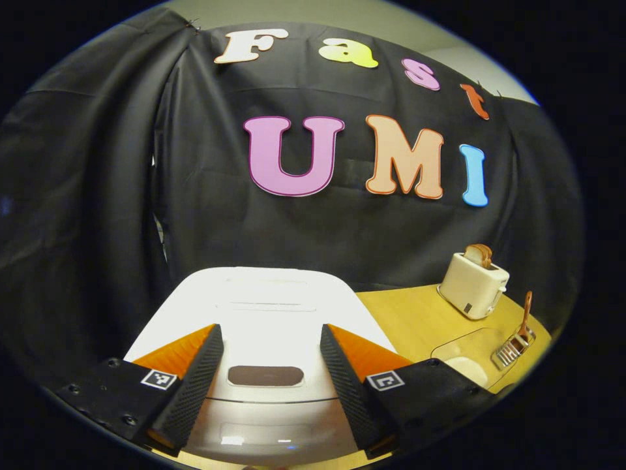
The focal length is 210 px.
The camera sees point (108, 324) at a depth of 27.4 cm.
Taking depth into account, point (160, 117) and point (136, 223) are 37.4 cm apart.
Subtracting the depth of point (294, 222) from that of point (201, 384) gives -56.4 cm.
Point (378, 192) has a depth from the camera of 62.0 cm.
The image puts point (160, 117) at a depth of 40.0 cm.
